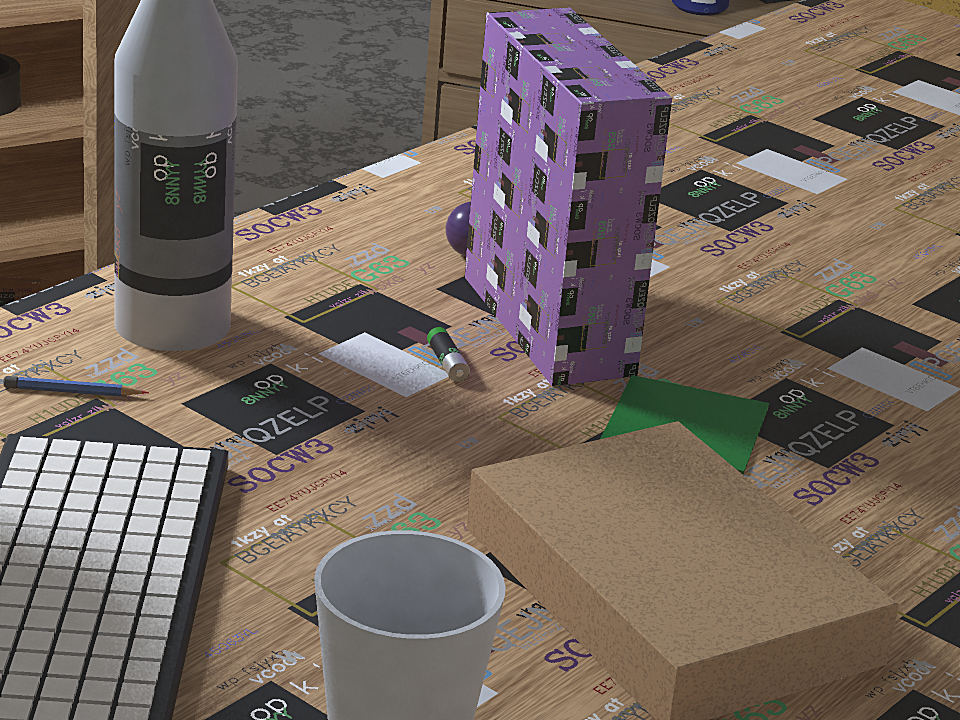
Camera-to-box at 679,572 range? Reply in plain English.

4.0 ft.

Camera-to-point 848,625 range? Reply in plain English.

3.9 ft.

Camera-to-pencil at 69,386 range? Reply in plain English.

4.6 ft.

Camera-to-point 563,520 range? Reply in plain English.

4.1 ft.

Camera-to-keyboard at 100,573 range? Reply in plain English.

4.0 ft.

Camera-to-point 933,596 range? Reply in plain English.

4.2 ft.

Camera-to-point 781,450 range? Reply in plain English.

Maybe 4.6 ft.

